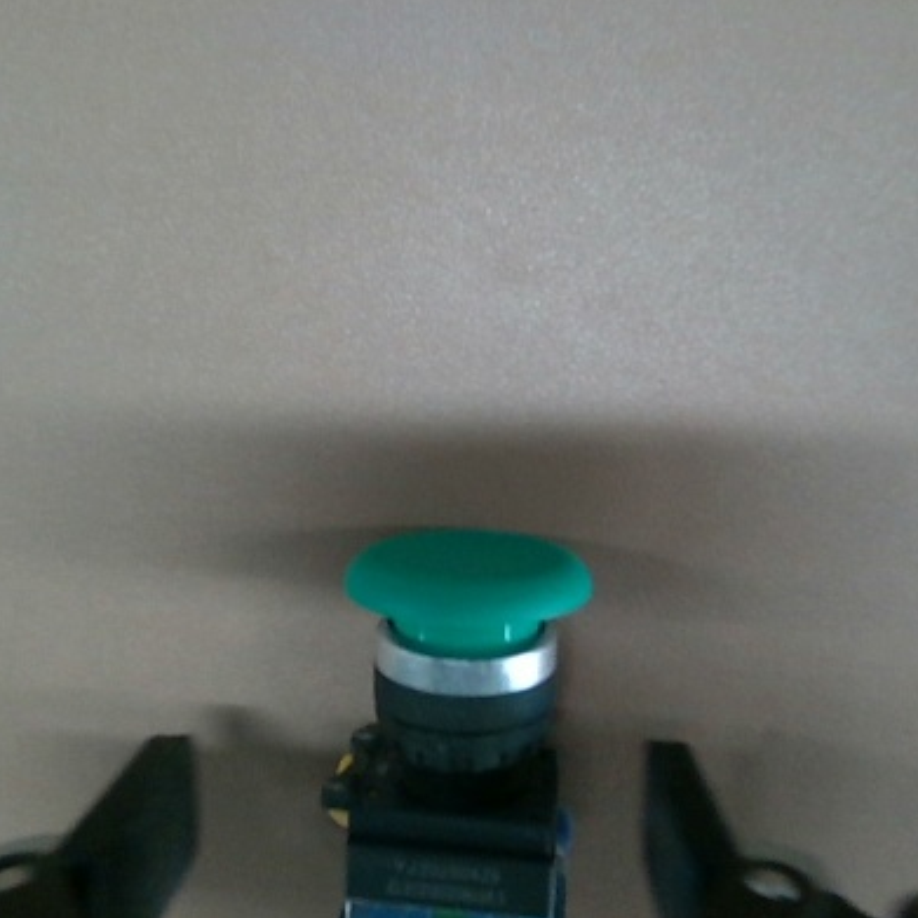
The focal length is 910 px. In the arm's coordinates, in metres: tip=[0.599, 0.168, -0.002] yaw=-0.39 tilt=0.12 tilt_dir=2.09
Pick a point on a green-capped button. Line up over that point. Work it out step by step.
Green-capped button: at (463, 583)
Going straight down, the gripper lands at: (427, 775)
Gap right in the image ≈ 0.010 m
Gap up in the image ≈ 0.040 m
Image right, in the arm's axes = (cos(yaw), sin(yaw)) = (cos(-0.39), sin(-0.39)) = (0.925, -0.380)
Image up, in the arm's axes = (-sin(yaw), cos(yaw)) = (0.380, 0.925)
Move = gap right × image right + gap up × image up = 0.010 × (0.925, -0.380) + 0.040 × (0.380, 0.925) = (0.024, 0.033) m
New position = tip + move = (0.599, 0.168) + (0.024, 0.033) = (0.623, 0.201) m
Distance to move = √(0.024² + 0.033²) = 0.041 m
Lined up already (within 0.02 m)? 0.041 ≥ 0.02, so no
